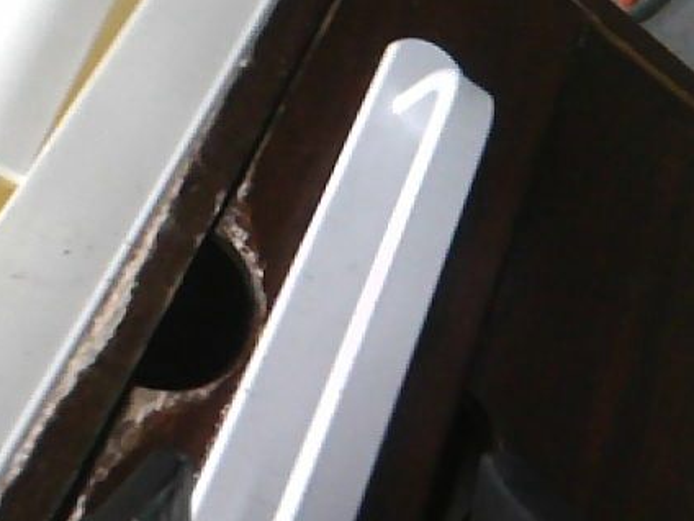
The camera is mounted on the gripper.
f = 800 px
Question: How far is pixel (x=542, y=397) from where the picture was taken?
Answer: About 8.9 inches.

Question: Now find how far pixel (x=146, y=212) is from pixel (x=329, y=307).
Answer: About 1.9 inches.

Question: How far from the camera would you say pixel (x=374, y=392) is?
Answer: About 6.3 inches.

